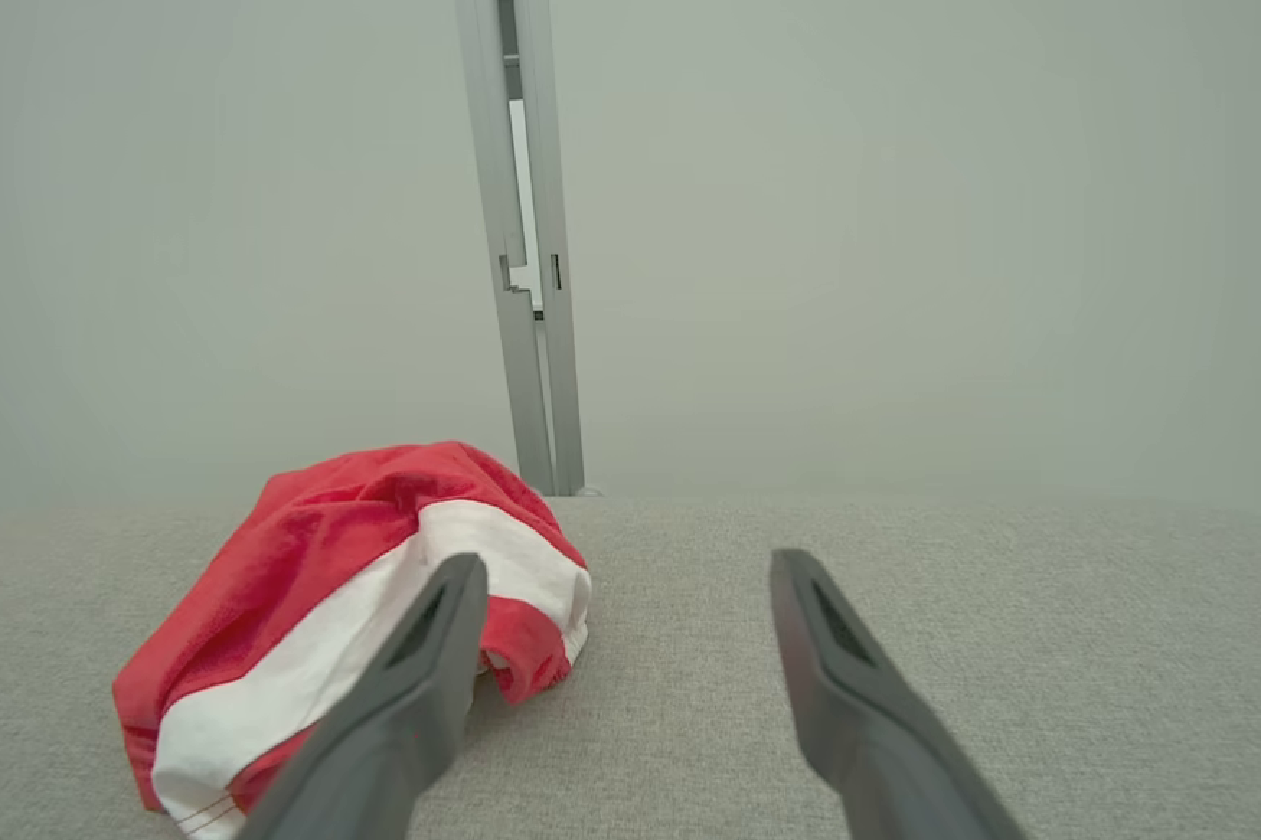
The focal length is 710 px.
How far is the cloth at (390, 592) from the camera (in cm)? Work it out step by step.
Physical size ~ 17.6 cm
Edge pixels: (122, 724), (550, 514)
Apparent size = sqrt((550 - 122)**2 + (724 - 514)**2) = 477 px
Depth = focal length * physical size / apparent size = 710 * 17.6 / 477 = 26.2 cm
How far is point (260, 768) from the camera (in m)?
0.227
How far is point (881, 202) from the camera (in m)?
0.659
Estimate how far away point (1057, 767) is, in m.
0.262
